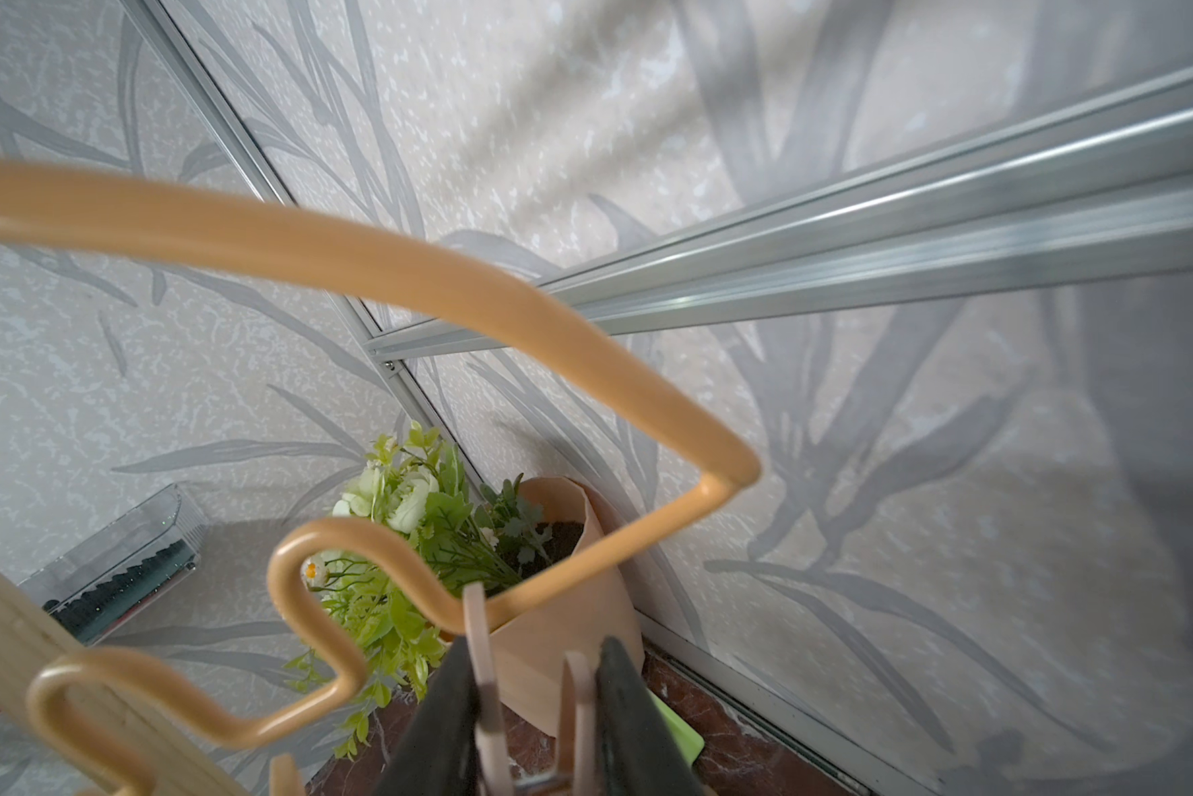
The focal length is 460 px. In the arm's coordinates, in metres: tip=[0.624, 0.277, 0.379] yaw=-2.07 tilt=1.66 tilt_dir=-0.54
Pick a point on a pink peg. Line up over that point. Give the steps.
Pink peg: pixel (481, 653)
Going straight down, the gripper lands at: (536, 653)
Error right in the picture: about -0.004 m
Error up in the picture: about -0.009 m
Picture right, in the arm's axes = (cos(yaw), sin(yaw)) = (cos(-2.07), sin(-2.07)) = (-0.479, -0.878)
Picture up, in the arm's axes = (-sin(yaw), cos(yaw)) = (0.878, -0.479)
Move = error right * picture right + error up * picture up = -0.004 * (-0.479, -0.878) + (-0.009) * (0.878, -0.479) = (-0.006, 0.008) m
New position = tip + move = (0.624, 0.277) + (-0.006, 0.008) = (0.618, 0.285) m
Length of the move = sqrt((-0.006)^2 + 0.008^2) = 0.010 m
Lined up to begin with (within 0.02 m)? 0.010 < 0.02, so yes
